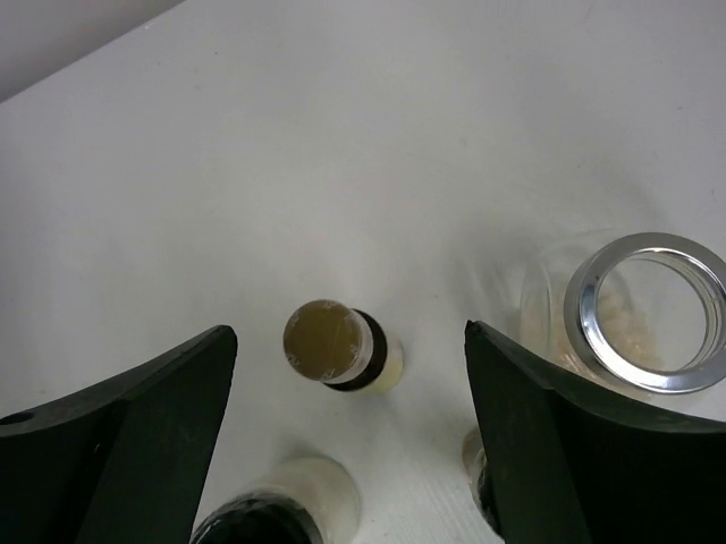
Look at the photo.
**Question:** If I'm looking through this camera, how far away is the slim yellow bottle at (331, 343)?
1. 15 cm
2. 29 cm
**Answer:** 1

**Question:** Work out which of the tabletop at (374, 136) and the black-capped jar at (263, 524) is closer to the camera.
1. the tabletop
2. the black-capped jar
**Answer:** 2

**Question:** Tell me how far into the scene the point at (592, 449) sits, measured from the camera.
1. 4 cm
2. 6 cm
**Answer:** 2

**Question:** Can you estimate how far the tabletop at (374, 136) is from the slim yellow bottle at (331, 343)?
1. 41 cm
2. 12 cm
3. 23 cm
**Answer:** 3

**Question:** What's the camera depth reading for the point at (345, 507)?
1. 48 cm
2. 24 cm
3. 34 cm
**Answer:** 2

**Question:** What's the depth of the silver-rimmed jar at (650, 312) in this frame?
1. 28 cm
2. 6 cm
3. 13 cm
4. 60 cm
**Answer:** 1

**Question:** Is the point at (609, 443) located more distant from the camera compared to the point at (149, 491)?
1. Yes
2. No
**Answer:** 2

